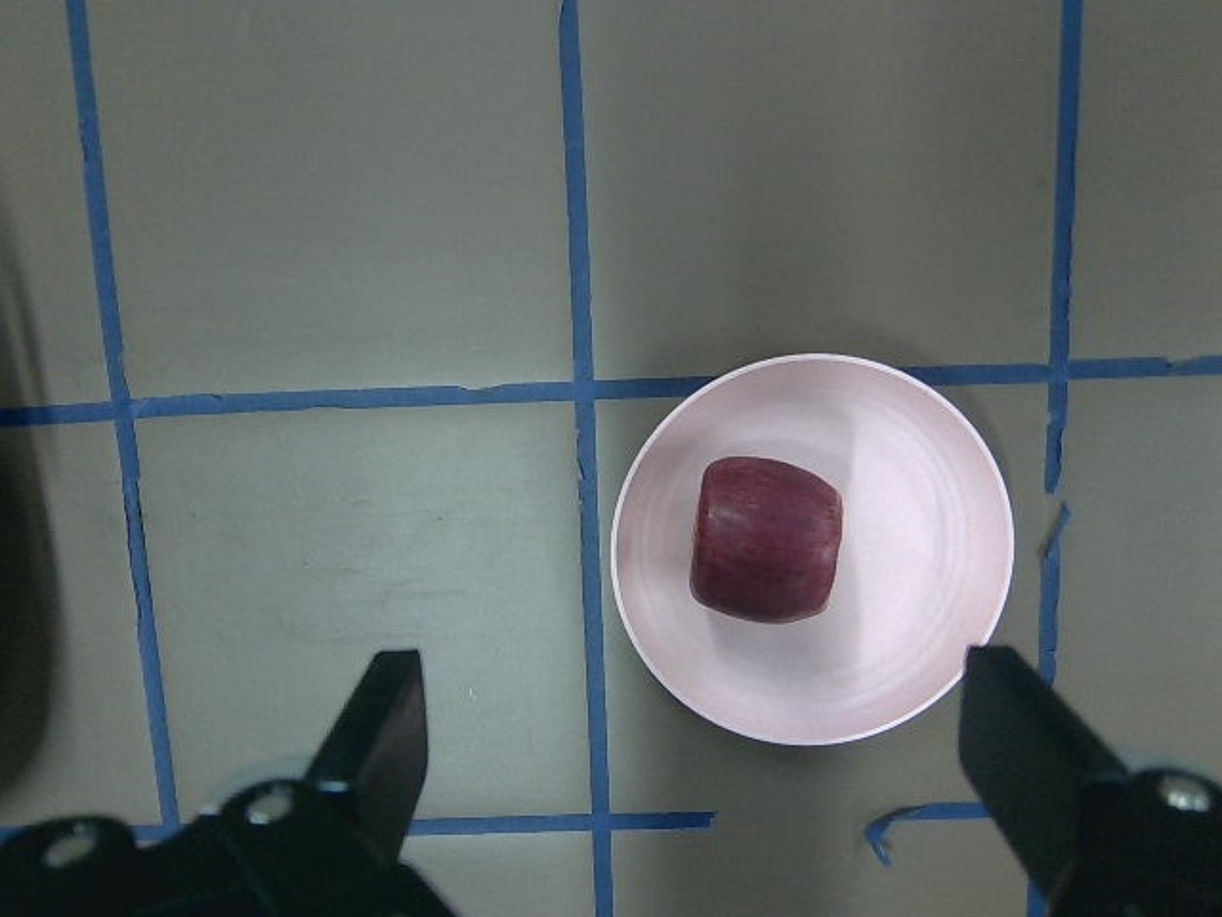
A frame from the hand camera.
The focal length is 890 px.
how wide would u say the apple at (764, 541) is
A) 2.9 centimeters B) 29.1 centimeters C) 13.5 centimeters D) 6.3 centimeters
D)
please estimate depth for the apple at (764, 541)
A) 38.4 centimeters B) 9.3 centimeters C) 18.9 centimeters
A)
